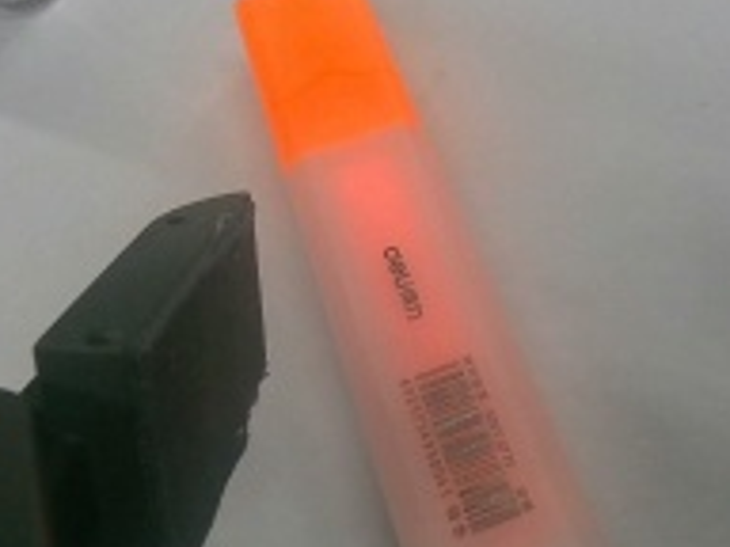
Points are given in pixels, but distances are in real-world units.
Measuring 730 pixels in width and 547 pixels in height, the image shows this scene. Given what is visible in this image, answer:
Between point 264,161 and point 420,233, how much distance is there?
4.3cm

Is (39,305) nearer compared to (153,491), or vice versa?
(153,491)

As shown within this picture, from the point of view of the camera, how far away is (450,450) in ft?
0.36

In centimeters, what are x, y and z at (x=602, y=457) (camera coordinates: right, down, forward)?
(3.6, 2.8, 12.1)

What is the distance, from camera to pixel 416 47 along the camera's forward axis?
0.16 meters

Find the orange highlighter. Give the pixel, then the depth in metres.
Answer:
[416,351], 0.116 metres

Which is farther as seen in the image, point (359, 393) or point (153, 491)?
point (359, 393)

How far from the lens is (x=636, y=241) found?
13.6cm

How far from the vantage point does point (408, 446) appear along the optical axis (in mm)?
111

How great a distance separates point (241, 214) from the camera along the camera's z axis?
0.320 ft

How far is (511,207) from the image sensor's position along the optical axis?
0.469 feet

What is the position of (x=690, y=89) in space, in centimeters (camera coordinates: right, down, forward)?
(6.1, -3.5, 14.9)

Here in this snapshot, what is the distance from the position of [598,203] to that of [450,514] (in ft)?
0.21

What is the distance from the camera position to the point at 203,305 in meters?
0.08

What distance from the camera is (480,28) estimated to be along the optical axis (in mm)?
162

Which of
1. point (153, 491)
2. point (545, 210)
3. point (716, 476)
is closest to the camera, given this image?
point (153, 491)

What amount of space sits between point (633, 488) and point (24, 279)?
107 mm

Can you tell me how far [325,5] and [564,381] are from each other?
78 mm
